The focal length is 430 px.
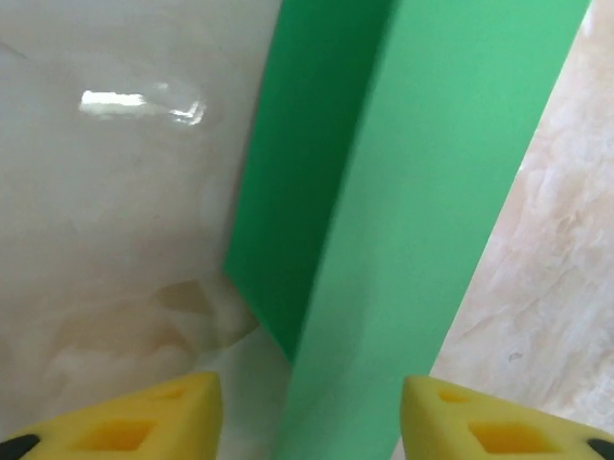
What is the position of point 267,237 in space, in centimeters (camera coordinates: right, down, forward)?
(-0.8, 0.1, 8.5)

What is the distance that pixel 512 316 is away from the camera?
0.189 metres

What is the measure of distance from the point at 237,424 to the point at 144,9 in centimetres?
10.0

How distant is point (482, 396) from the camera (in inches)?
3.05

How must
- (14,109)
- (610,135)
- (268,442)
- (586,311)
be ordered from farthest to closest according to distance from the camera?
(586,311), (610,135), (268,442), (14,109)

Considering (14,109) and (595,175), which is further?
(595,175)

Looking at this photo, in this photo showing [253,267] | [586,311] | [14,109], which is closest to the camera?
[14,109]

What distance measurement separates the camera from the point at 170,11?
0.072 metres

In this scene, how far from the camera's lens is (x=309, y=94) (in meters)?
0.076

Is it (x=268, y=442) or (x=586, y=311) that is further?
(x=586, y=311)

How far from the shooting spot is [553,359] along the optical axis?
9.42 inches

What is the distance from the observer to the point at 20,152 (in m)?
0.067

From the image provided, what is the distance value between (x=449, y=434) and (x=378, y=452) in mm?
79

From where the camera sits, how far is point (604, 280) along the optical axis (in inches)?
9.59

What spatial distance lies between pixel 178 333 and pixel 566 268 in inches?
7.50

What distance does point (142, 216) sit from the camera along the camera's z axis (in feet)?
0.266

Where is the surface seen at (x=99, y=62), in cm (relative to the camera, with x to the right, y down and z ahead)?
(-3.3, -2.7, 6.9)

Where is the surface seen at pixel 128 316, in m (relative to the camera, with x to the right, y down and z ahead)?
(-0.036, 0.018, 0.086)

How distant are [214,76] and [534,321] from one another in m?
0.193

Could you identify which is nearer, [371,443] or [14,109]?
[14,109]

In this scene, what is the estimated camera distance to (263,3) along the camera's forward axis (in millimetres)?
81
